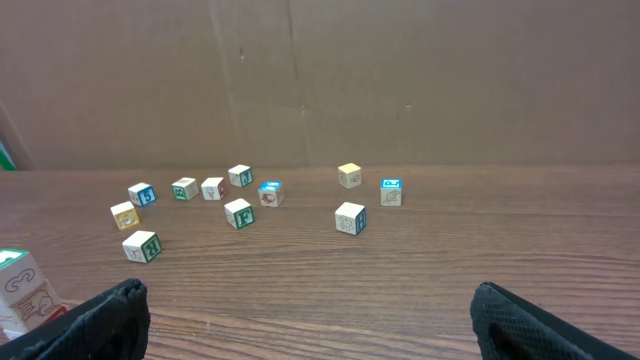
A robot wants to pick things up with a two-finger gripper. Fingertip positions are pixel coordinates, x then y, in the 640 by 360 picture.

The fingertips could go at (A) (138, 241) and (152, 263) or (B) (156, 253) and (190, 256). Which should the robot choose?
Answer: A

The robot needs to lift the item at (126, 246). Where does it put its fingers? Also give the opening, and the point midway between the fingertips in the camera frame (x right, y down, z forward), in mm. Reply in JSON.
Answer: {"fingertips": [[120, 260], [167, 243]], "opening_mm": 58, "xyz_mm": [-229, 97, 429]}

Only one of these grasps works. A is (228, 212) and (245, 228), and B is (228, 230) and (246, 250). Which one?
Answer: A

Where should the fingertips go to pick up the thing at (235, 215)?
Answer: [[224, 225], [255, 211]]

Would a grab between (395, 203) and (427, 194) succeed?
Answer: No

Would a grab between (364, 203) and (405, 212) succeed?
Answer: No

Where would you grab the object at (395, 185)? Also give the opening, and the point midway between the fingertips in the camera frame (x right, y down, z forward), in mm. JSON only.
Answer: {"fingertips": [[375, 204], [407, 194]], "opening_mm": 57, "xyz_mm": [112, 30, 486]}

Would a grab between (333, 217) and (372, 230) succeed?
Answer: Yes

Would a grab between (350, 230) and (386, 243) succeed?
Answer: No

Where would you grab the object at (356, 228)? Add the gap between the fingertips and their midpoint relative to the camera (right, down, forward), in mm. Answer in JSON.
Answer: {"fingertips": [[332, 219], [370, 229]], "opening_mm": 57, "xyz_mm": [46, 61, 439]}

